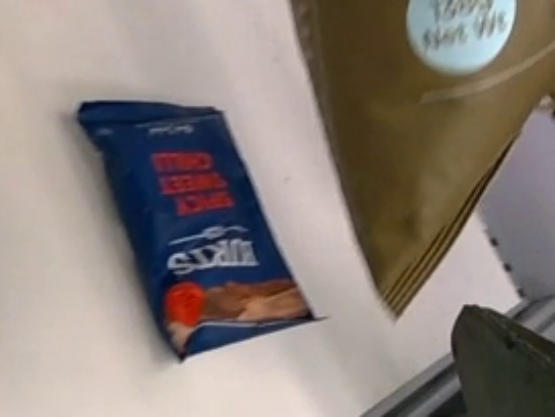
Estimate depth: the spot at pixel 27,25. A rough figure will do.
53 cm
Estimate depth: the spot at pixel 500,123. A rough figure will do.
21 cm
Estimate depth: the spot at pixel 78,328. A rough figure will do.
46 cm
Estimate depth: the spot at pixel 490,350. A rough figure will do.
13 cm
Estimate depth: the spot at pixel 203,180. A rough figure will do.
55 cm
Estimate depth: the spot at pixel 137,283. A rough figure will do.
50 cm
